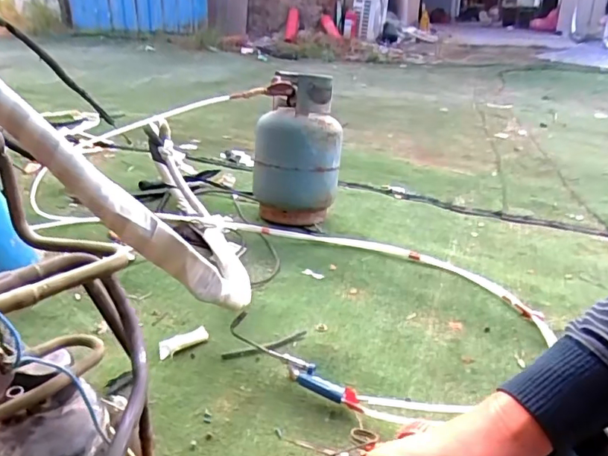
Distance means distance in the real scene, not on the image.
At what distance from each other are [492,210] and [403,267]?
26.88 inches

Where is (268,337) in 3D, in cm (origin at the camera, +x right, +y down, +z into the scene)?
(-6.8, 21.2, 100.6)

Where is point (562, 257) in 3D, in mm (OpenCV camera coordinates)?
(736, 84, 1480)

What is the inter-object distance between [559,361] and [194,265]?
529 mm

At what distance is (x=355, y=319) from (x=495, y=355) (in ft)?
0.943

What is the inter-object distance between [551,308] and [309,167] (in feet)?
2.247

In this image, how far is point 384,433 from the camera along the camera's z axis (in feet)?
2.679

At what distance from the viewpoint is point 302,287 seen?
121.5 centimetres

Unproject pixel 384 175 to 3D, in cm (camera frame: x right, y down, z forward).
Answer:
(33.2, -21.6, 212.7)

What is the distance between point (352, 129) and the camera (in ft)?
9.180

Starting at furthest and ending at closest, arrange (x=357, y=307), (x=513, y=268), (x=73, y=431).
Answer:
1. (x=513, y=268)
2. (x=357, y=307)
3. (x=73, y=431)

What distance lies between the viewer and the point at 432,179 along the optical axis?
83.61 inches

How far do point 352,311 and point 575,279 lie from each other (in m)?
0.633

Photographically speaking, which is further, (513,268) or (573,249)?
(573,249)

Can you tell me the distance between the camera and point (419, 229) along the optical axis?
158.0 centimetres

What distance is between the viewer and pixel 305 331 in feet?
3.385

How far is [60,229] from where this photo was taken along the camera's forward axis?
1.363 metres

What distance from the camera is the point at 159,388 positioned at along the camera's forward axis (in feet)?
2.874

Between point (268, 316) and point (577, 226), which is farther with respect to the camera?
point (577, 226)

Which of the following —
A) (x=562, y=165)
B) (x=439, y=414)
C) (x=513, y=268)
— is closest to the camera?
(x=439, y=414)

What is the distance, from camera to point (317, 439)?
80.4cm

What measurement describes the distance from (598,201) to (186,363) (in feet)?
5.599

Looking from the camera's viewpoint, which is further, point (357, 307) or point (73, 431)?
point (357, 307)
